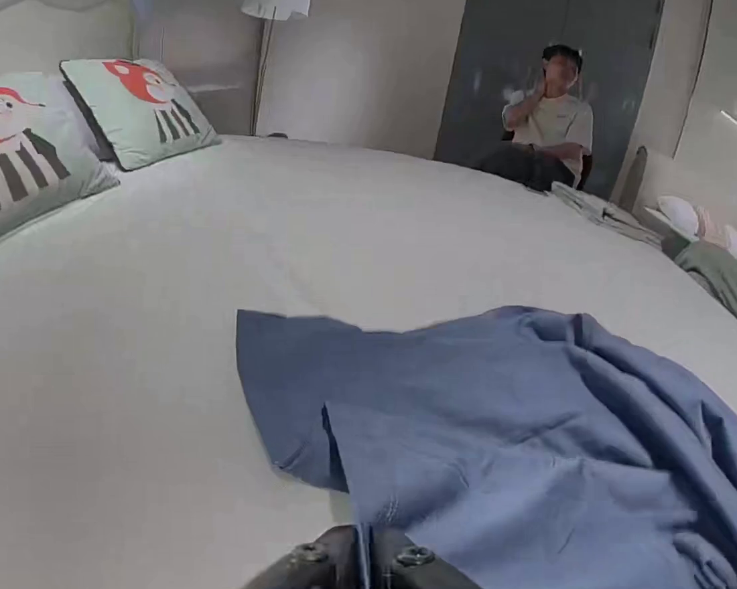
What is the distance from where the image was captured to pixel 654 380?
27.4 cm

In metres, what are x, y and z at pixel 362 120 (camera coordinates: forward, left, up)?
(2.663, 0.049, 1.296)

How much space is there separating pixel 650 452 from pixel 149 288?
466 mm

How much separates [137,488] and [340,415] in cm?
12.8

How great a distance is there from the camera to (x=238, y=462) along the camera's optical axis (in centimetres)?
19.0

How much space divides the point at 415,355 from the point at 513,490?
13.4 centimetres

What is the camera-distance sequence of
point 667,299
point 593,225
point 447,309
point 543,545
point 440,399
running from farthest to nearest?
point 593,225 → point 667,299 → point 447,309 → point 440,399 → point 543,545

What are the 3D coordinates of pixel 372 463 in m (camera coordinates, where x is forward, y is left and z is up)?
(0.189, -0.002, -0.090)

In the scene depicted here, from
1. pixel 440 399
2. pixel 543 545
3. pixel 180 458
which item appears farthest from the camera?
pixel 440 399

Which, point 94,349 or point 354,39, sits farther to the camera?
point 354,39

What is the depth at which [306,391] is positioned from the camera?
0.243 m

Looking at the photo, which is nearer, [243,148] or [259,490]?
[259,490]

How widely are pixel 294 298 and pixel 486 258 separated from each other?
29.3cm

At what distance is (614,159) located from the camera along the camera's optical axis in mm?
2530

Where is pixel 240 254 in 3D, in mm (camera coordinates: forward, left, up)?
(424, 145, 50)

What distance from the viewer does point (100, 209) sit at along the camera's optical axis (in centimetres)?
54.2

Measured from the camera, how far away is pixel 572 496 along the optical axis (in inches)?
7.08

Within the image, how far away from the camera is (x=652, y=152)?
7.495 ft

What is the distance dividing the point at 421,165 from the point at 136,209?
2.730ft

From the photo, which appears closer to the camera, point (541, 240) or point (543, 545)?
point (543, 545)

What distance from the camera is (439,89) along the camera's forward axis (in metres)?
2.510

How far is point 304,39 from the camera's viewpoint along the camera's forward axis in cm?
240.3

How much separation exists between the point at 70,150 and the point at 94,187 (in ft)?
0.300
